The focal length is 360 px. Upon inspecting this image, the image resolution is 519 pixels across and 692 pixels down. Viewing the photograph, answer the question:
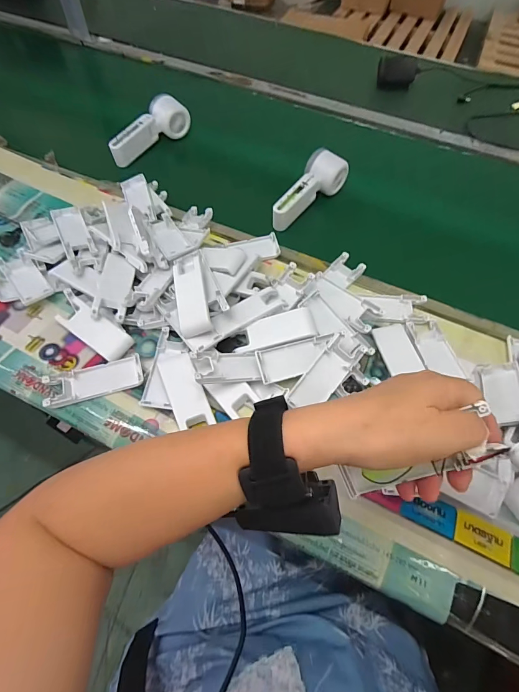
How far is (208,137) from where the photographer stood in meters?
0.731

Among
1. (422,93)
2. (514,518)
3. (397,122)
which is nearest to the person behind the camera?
(514,518)

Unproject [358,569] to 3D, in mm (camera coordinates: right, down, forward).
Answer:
(92, 207, 331)

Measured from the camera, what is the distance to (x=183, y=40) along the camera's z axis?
1.028 metres

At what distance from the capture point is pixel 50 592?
7.22 inches

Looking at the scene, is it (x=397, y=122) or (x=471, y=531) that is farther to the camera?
(x=397, y=122)

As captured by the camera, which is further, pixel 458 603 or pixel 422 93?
pixel 422 93

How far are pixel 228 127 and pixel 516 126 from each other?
2.016ft

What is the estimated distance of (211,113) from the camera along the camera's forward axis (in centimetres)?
71.4

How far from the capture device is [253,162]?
77.6 cm

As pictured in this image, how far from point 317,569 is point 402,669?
4.79 inches

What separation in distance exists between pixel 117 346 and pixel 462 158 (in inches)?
28.04

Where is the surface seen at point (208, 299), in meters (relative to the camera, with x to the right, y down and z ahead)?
(-0.062, -0.056, 0.430)

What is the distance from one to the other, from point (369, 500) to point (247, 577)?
181mm

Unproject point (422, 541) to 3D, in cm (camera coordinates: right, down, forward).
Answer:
(15.5, 18.5, 33.9)

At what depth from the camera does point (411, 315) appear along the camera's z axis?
0.464m

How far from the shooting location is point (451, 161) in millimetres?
693

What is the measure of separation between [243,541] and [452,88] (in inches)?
41.60

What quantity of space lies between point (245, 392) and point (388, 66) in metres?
0.802

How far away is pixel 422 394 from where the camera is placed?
20.8 cm

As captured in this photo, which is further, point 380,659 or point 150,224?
point 150,224

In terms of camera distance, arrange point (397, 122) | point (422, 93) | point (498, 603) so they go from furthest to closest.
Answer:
1. point (422, 93)
2. point (397, 122)
3. point (498, 603)

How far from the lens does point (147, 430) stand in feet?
1.270
